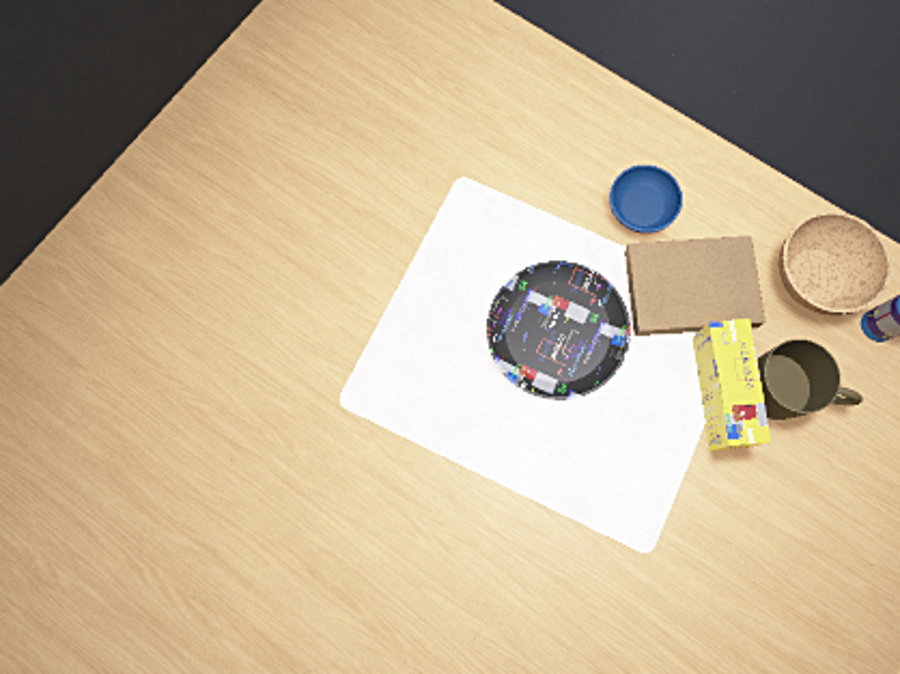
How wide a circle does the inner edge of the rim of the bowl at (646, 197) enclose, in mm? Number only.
87

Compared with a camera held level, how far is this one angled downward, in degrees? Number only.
75

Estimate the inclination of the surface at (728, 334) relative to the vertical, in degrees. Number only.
90

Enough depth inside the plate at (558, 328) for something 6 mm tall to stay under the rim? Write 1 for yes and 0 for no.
1

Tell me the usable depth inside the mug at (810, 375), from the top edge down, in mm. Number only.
71

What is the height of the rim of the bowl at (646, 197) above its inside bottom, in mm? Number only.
23

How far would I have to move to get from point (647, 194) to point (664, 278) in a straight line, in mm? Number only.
129

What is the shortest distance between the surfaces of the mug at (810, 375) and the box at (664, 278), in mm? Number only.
34

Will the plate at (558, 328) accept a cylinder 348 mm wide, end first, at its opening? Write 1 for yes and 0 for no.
0

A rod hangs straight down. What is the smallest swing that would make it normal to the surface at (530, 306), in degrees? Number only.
0

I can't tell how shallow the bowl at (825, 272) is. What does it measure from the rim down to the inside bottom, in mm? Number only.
51

